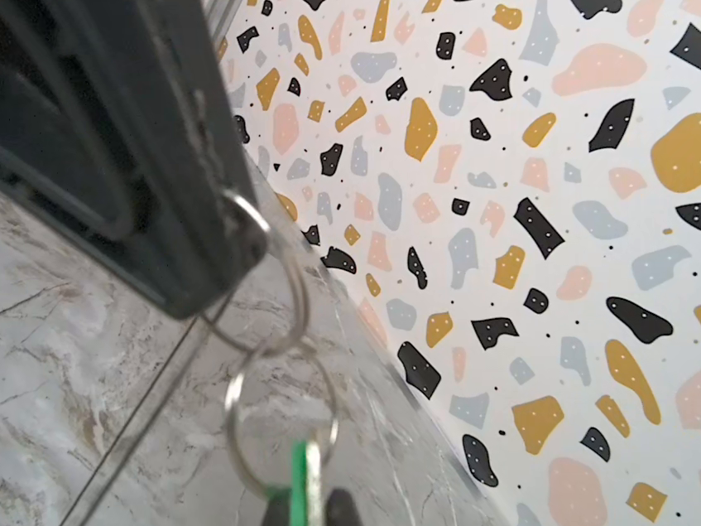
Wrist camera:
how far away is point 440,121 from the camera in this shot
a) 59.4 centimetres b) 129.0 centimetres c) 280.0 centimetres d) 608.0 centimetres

a

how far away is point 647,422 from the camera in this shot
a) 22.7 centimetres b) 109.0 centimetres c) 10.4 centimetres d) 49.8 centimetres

d

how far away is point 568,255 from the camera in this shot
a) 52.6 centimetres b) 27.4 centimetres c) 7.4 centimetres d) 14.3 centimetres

a

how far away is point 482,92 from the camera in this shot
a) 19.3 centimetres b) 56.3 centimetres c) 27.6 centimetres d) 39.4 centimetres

b

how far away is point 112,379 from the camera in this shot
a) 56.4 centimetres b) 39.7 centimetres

b

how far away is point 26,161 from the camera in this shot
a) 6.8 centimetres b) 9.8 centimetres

a

